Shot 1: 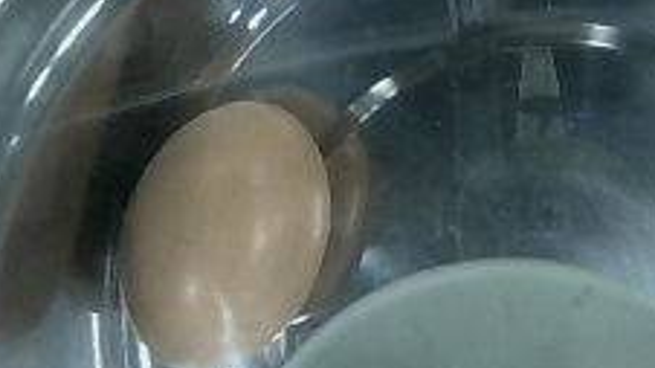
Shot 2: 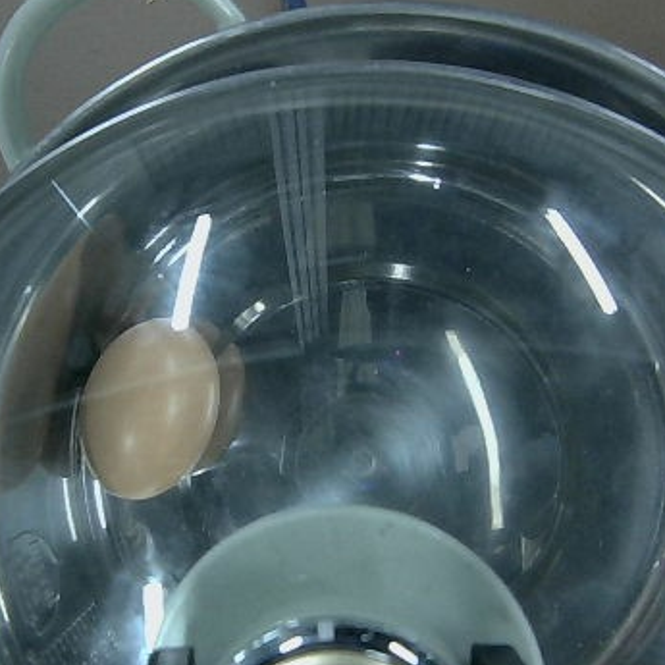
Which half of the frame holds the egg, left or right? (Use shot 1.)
left

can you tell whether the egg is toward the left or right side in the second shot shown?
left

